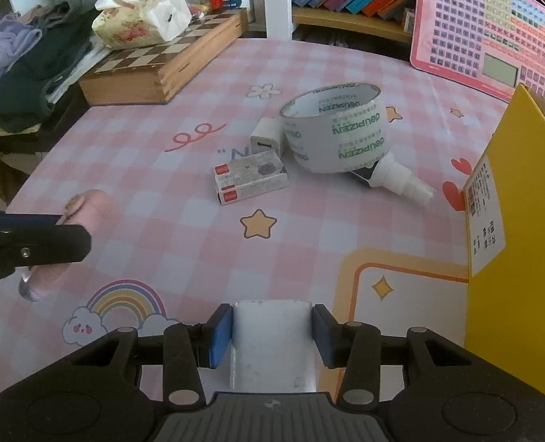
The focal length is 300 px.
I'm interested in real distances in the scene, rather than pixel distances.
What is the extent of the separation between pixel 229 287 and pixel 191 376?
125 millimetres

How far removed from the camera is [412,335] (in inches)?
3.25

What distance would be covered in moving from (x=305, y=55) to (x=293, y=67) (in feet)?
0.163

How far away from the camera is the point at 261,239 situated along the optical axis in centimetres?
20.9

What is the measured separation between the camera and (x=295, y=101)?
24.3 centimetres

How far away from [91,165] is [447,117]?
0.411 m

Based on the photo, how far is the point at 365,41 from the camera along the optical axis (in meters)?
0.446

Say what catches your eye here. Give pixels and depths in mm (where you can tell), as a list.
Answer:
- tape roll [336,127]: 188 mm
- yellow cardboard box [531,223]
- small staple box [251,177]: 223 mm
- white charger block [273,338]: 121 mm
- white bottle [398,177]: 209 mm
- small white plug [267,135]: 238 mm

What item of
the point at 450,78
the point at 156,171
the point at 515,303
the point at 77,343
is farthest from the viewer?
the point at 450,78

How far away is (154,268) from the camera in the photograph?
197 mm

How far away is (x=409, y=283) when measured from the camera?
7.27 inches

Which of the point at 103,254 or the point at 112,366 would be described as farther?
the point at 103,254

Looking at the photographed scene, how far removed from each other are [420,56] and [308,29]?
206 mm

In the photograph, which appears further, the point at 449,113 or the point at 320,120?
the point at 449,113

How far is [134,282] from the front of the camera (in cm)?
19.1

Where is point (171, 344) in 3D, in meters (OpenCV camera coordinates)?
(-0.030, 0.036, 0.079)

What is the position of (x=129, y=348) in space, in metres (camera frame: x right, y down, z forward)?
(-0.041, 0.036, 0.072)

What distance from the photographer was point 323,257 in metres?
0.199
